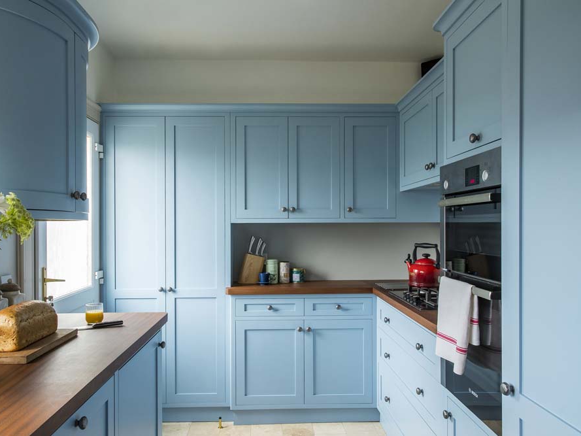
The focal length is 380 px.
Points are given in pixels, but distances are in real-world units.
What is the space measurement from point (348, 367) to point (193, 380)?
113cm

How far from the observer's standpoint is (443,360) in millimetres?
1633

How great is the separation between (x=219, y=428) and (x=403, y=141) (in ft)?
8.04

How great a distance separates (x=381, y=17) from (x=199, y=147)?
5.03 ft

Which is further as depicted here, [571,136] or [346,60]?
[346,60]

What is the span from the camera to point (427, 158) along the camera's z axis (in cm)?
235

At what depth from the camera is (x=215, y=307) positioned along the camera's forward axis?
9.21 feet

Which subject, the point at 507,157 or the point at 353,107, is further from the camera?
the point at 353,107

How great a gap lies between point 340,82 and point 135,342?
2594 millimetres

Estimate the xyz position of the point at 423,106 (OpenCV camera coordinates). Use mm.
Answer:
(836, -701, 2403)

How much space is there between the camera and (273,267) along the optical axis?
3005mm

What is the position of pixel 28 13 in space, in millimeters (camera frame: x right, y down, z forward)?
(-870, -679, 1262)

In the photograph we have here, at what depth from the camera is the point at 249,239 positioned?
3185 mm

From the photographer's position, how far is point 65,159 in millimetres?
1429

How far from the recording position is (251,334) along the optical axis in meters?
2.75

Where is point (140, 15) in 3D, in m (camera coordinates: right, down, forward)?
(-0.96, -1.29, 2.43)

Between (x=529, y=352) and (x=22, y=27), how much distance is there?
1.84m

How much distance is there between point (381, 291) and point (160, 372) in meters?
1.53

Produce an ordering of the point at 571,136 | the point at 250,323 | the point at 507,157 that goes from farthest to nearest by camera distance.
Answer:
the point at 250,323 → the point at 507,157 → the point at 571,136

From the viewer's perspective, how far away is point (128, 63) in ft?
10.2

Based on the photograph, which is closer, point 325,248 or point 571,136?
point 571,136

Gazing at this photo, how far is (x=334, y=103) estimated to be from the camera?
3.00 m

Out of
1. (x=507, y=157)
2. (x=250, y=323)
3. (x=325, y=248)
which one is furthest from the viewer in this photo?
(x=325, y=248)
